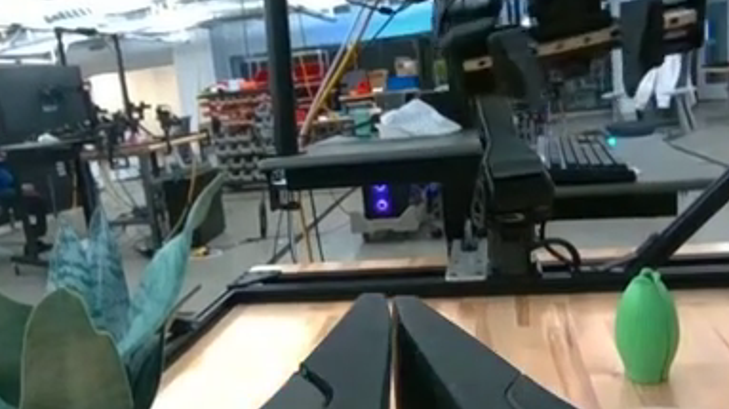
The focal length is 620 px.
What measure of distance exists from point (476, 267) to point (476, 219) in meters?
0.06

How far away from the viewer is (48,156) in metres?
4.11

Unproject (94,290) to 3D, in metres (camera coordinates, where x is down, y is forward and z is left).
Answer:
(0.051, 0.357, 0.161)

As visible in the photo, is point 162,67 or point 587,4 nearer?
point 587,4

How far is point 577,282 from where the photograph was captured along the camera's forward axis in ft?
2.42

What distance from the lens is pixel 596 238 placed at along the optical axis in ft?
2.98

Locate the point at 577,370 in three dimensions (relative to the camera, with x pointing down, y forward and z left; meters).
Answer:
(0.148, 0.555, -0.189)

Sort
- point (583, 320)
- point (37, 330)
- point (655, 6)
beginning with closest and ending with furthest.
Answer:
point (37, 330) → point (655, 6) → point (583, 320)

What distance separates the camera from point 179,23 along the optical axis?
4.99 metres

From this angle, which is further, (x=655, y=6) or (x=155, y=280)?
(x=655, y=6)

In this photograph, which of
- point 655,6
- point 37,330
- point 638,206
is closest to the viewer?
point 37,330

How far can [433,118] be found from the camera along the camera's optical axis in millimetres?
1334

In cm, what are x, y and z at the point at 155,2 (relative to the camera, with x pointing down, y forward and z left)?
(-163.6, 493.5, 170.6)

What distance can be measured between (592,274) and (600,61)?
34.0cm

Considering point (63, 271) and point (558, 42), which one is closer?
point (63, 271)

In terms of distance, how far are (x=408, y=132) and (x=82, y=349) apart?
114.4 centimetres

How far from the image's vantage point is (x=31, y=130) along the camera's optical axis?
4239mm

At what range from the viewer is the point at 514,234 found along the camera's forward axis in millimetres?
756

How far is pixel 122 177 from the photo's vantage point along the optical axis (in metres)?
4.51

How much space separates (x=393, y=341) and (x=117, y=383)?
0.25 metres

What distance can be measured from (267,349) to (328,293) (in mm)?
147

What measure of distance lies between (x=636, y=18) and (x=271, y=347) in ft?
1.56

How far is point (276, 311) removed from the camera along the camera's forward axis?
78.3 cm
